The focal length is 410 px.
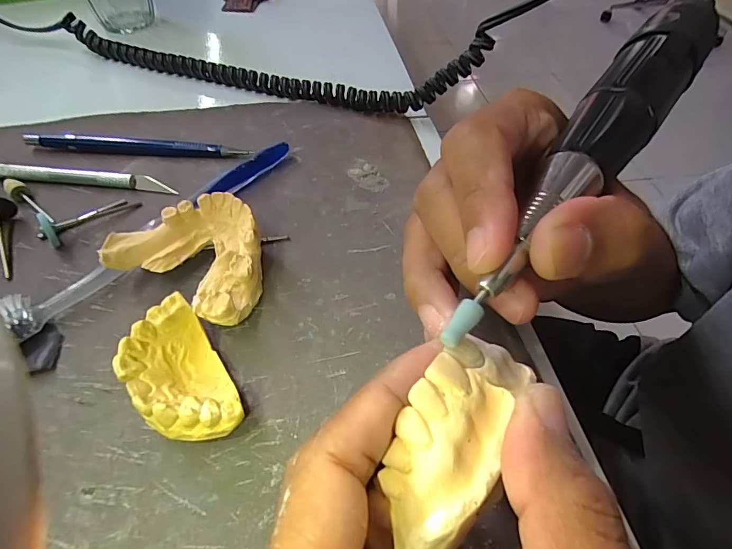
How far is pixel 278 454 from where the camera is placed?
14.7cm

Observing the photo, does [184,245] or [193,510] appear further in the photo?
[184,245]

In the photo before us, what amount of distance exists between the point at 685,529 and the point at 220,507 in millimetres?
285

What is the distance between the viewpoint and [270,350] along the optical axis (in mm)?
173

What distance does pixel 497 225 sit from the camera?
107 millimetres

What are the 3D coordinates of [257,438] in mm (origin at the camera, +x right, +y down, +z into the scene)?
(-40, 61, 150)

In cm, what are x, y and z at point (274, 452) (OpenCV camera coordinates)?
(-3.3, 6.5, 14.7)

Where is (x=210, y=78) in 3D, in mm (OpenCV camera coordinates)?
(-120, -152, 314)

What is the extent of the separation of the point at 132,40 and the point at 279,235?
297mm

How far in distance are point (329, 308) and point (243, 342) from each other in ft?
0.132

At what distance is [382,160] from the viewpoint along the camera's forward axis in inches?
10.10

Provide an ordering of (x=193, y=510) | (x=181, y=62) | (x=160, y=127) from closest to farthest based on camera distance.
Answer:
(x=193, y=510), (x=160, y=127), (x=181, y=62)

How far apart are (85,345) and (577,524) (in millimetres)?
186

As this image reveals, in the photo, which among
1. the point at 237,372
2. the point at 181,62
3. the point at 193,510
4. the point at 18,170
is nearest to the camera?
the point at 193,510

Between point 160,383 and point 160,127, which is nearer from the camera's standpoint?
point 160,383

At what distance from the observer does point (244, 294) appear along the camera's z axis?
17.9cm

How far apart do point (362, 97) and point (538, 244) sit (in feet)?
0.718

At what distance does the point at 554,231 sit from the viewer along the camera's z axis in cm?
10.5

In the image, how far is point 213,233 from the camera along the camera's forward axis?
19.6cm

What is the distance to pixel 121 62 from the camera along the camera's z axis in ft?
1.085

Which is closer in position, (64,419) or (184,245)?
(64,419)

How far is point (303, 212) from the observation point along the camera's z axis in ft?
0.738

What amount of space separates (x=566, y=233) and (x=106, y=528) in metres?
0.167
